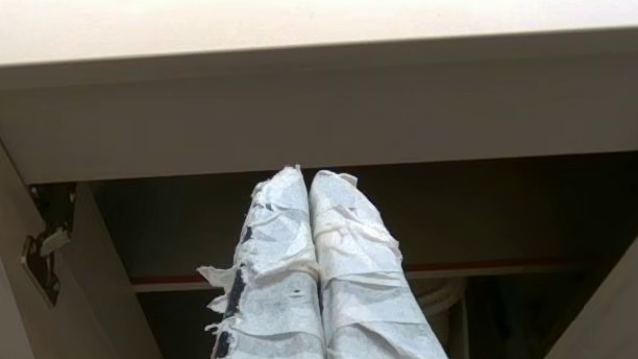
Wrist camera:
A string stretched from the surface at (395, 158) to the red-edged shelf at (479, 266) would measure three hundred fifty-nine millimetres.
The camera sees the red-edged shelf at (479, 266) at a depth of seven hundred fifteen millimetres.
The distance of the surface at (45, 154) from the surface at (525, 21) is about two hundred fifty millimetres.
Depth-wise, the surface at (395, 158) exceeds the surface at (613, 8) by seventy-one millimetres.
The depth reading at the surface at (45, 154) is three hundred fifty-nine millimetres.
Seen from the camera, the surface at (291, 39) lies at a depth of three hundred six millimetres.
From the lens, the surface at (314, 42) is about three hundred five millimetres away.
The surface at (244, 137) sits three hundred sixty-three millimetres from the camera.
